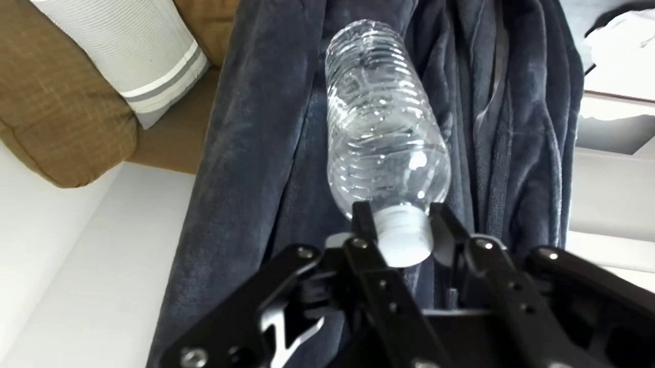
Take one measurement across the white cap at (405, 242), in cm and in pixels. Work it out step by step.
Physical span: about 2.6 cm
Edges: (399, 205), (409, 266)
Span in pixels = sqrt((409 - 399)^2 + (266 - 205)^2) = 62 px
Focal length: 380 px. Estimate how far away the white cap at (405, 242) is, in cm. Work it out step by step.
Distance from the camera = focal length * physical span / span in pixels = 380 * 2.6 / 62 = 15.9 cm
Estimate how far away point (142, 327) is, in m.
1.39
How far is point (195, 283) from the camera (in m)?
0.23
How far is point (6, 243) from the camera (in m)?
1.21
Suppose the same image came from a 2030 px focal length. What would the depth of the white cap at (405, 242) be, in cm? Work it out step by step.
Distance from the camera = focal length * physical span / span in pixels = 2030 * 2.6 / 62 = 85.1 cm
